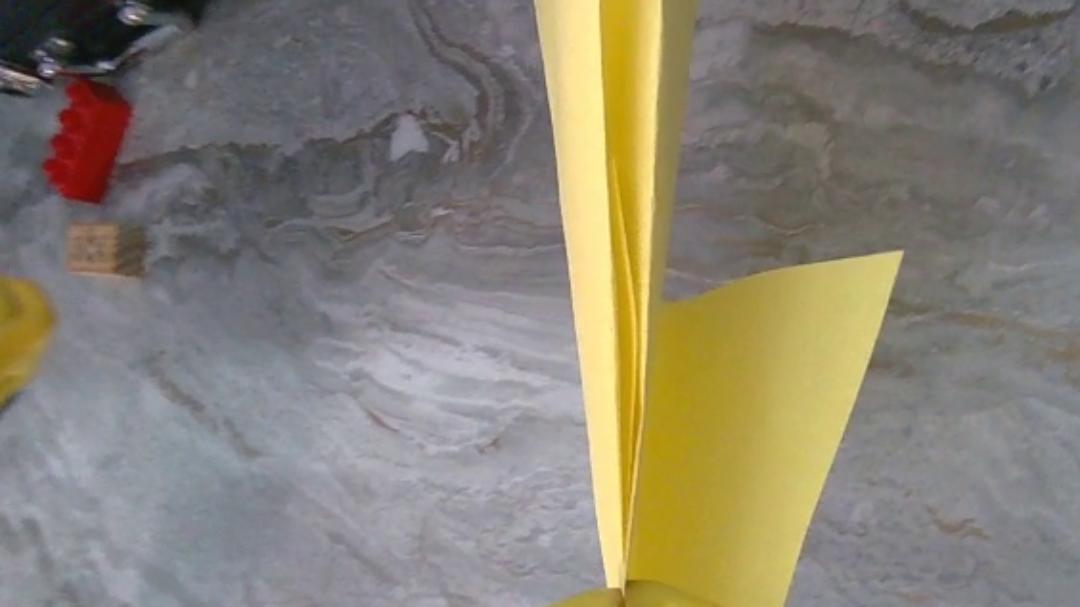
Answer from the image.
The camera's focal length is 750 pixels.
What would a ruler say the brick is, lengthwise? 7.1 centimeters
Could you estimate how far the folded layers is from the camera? 9.4 centimeters
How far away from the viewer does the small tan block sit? 40.7 centimeters
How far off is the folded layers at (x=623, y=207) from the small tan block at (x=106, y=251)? 42.1 centimeters
